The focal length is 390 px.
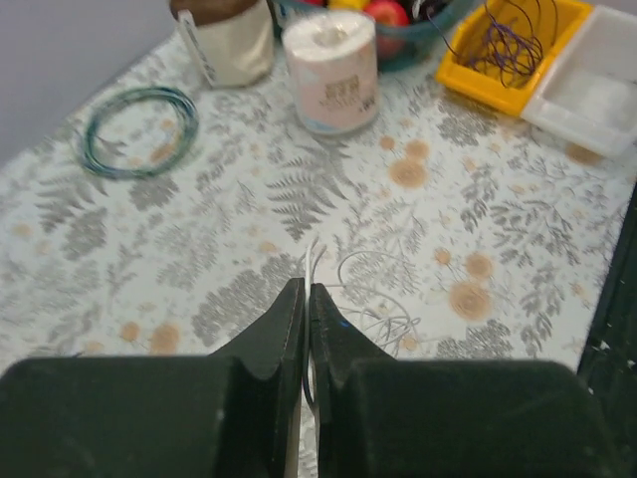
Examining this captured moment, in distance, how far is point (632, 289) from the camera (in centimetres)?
39.3

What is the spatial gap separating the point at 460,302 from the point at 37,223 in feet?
1.635

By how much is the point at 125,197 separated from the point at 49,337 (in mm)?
180

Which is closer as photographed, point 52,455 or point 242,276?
point 52,455

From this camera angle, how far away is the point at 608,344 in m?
0.368

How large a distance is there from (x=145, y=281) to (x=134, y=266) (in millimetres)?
25

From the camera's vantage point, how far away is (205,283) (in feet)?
1.376

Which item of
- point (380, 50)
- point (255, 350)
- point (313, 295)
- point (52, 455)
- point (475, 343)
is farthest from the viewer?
point (380, 50)

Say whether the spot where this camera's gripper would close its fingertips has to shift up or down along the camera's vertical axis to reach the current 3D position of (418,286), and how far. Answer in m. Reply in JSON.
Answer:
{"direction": "down", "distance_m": 0.027}

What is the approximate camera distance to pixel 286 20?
565 mm

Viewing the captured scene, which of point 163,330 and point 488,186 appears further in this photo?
point 488,186

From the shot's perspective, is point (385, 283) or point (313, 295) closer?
point (313, 295)

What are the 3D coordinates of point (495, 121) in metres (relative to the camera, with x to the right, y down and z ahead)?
(0.246, -0.161, 0.516)

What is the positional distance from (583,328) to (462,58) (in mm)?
371

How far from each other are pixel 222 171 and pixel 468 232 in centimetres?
30.5

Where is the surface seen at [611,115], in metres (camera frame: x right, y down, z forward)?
(0.397, -0.168, 0.508)

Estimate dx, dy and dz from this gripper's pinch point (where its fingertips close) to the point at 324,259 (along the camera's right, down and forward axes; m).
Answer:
(0.017, 0.000, 0.277)

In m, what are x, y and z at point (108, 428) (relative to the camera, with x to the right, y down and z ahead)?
(-0.016, 0.014, 0.030)

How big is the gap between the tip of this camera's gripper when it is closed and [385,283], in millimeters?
272

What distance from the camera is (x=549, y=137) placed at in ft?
1.631

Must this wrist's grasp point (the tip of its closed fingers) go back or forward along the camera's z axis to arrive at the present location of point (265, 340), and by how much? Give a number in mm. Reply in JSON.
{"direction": "back", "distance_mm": 62}

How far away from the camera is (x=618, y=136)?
0.439 meters

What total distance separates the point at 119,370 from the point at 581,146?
591 millimetres

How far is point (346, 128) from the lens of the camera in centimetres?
49.7

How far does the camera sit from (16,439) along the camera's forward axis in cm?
2.9

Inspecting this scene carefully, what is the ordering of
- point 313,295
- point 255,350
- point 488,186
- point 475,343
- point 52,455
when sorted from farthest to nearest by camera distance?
1. point 488,186
2. point 475,343
3. point 313,295
4. point 255,350
5. point 52,455

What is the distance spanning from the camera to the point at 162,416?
3.0cm
